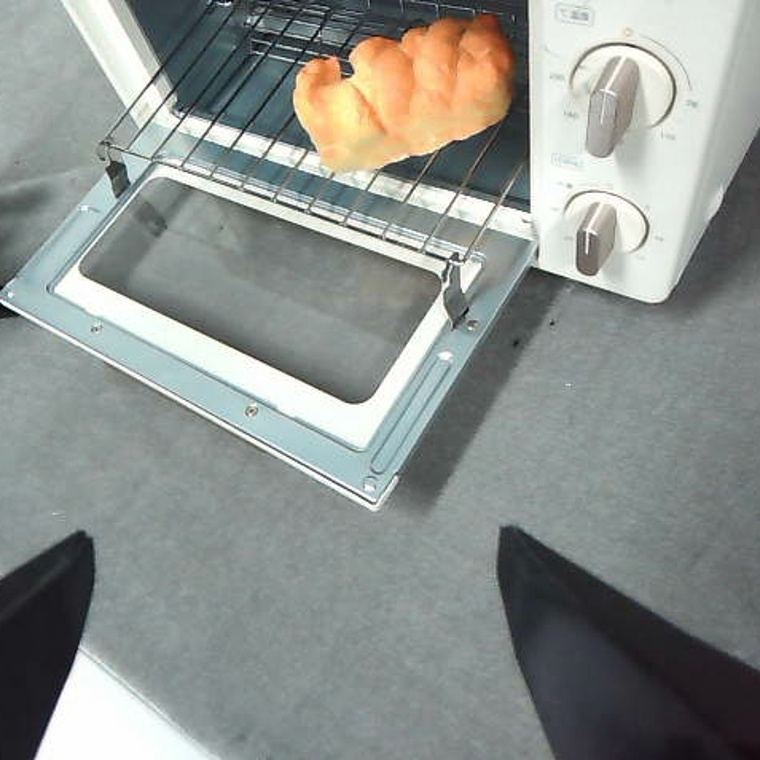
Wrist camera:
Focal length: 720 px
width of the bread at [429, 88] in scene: 0.054 m
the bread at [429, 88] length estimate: 0.100 m
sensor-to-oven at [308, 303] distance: 0.448 m
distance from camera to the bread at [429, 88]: 0.336 m
